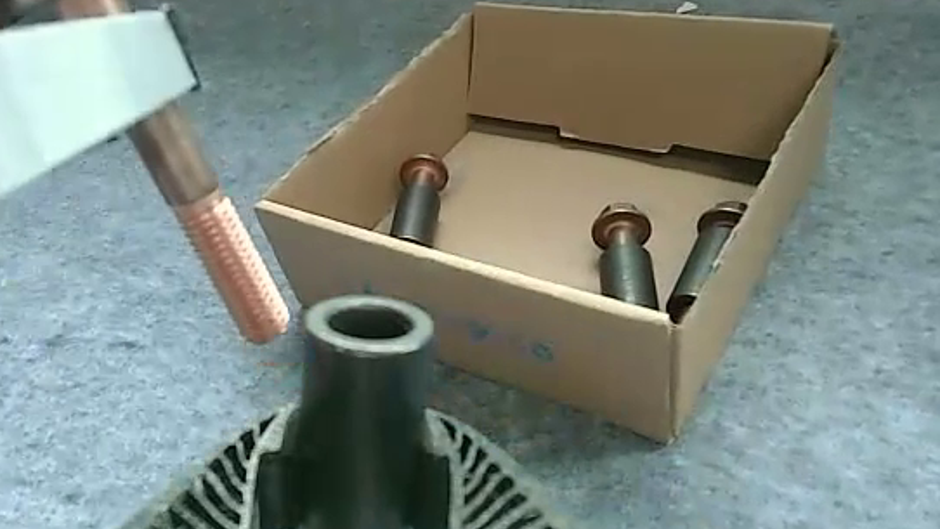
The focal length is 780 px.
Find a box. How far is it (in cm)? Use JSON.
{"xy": [555, 113], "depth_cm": 34.1}
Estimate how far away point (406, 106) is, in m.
0.33
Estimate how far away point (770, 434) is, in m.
0.22
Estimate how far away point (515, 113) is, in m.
0.35
